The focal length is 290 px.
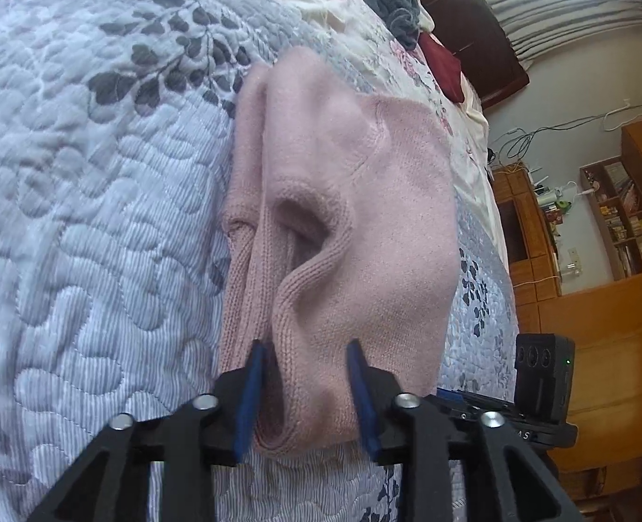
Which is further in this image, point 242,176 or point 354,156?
point 354,156

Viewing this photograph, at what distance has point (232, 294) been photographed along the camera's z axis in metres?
0.14

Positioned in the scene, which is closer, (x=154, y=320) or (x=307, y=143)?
(x=154, y=320)

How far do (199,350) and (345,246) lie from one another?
91mm

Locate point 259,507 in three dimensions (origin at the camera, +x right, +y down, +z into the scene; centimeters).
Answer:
(-3.2, 13.8, 11.5)

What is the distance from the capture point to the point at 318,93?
0.590ft

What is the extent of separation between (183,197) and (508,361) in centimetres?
82.2

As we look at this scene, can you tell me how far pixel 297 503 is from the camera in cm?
13.1

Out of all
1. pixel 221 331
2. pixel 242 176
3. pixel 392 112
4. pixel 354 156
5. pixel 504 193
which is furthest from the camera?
pixel 504 193

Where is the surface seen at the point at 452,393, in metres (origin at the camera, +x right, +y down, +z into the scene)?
(0.117, 0.114, 0.215)

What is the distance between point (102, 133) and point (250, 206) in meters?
0.10

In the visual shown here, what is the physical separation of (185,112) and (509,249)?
7.500 ft

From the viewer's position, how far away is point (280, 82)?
165 mm

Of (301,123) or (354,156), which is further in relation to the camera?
(354,156)

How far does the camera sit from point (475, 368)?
42.4cm

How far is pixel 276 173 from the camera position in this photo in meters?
0.14

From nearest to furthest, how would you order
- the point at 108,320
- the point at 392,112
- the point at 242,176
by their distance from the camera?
the point at 108,320, the point at 242,176, the point at 392,112

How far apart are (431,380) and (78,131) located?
0.940 feet

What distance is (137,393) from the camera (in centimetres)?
9.4

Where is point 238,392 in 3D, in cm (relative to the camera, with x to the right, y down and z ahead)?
(-2.6, 4.1, 8.1)

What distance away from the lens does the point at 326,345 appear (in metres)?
0.14

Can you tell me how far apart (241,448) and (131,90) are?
0.19 m

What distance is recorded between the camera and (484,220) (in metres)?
0.76
